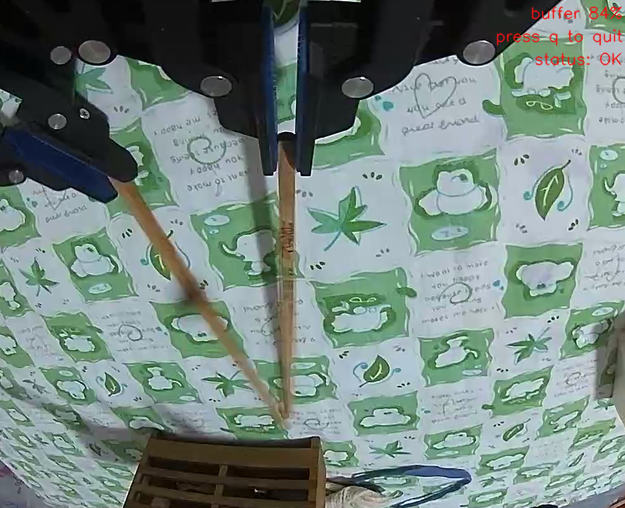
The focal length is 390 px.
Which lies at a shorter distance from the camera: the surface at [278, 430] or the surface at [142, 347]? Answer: Looks like the surface at [142, 347].
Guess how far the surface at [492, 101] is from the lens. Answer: That's 13.4 cm.
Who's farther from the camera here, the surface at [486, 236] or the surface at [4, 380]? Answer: My answer is the surface at [4, 380].
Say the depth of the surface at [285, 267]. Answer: The surface at [285, 267] sits about 18.1 cm away.
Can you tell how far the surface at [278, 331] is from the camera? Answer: Close to 20.4 cm.
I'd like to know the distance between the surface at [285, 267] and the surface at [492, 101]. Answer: Roughly 11.7 cm in a straight line.
